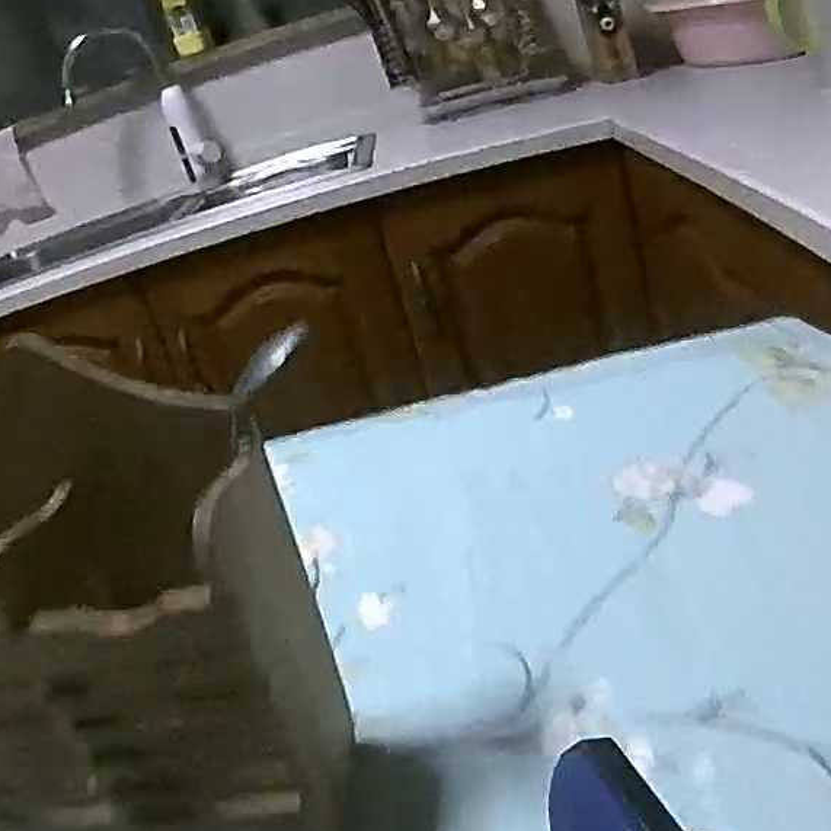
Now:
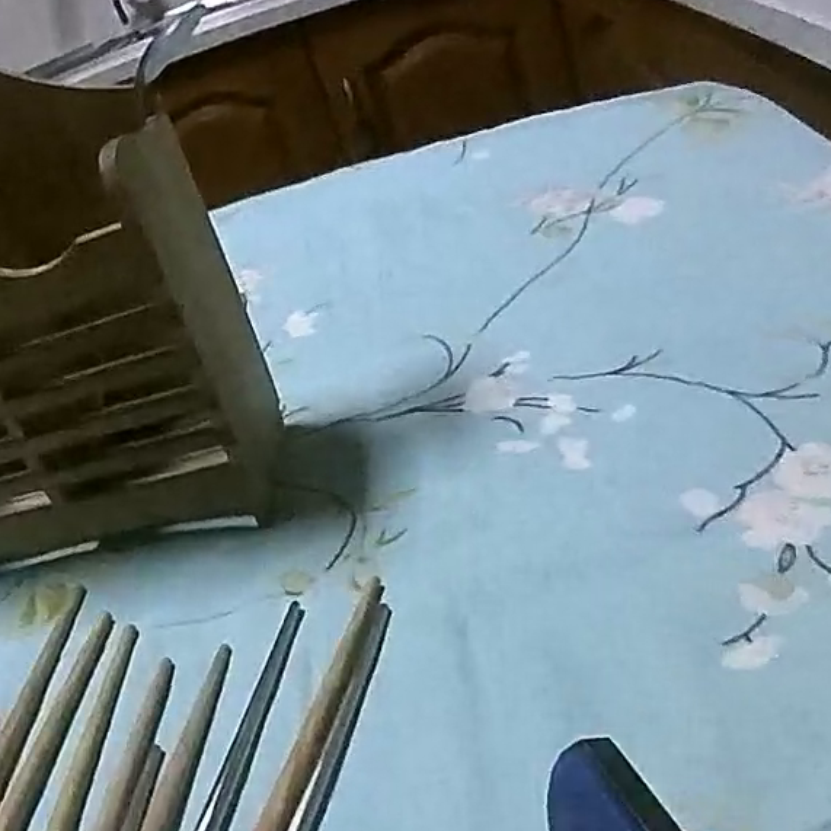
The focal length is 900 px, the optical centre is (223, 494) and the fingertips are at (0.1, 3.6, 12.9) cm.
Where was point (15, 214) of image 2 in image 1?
[92, 528]
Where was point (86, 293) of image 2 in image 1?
[167, 651]
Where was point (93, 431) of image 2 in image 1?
[163, 762]
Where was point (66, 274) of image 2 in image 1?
[147, 637]
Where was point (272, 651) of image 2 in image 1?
out of view
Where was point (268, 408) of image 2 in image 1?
[340, 728]
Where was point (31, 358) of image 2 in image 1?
[104, 695]
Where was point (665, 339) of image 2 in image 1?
[746, 674]
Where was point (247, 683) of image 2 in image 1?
out of view
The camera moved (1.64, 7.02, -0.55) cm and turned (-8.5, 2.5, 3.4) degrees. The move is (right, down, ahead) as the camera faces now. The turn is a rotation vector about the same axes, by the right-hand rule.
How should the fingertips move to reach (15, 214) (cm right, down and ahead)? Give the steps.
Same point in image 1: (92, 528)
Lens distortion: too large to triangulate
Estimated depth ≈ 31.2 cm
Right of the camera ≈ -7.6 cm
Down from the camera ≈ -10.3 cm
From the fingertips = (right, down, depth) - fingertips = (-7.6, -10.3, 31.2) - (0.1, 3.6, 12.9) = (-7.7, -13.9, 18.3) cm
Between the fingers? no
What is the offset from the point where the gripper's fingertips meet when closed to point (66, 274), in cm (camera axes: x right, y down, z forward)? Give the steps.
Same point in image 1: (147, 637)
Lens distortion: small
With the camera's turn undone = (147, 637) rotated by (8.5, -2.5, -3.4) degrees = (113, 508)
Shift in y = 508 - 274 = 234 px
Pixels from centre = 508 - 494 = 14 px
Depth = (focal length · move down - pixels from centre · move ahead) / shift = (900 · 7.02 - 14 · (-0.55)) / 234 = (6318 - (-7.7)) / 234 = 6325.7 / 234 = 27.0 cm
Right of the camera ≈ -4.9 cm
Down from the camera ≈ -6.9 cm
From the fingertips = (right, down, depth) - fingertips = (-4.9, -6.9, 27.0) - (0.1, 3.6, 12.9) = (-5.0, -10.5, 14.1) cm
Between the fingers? no
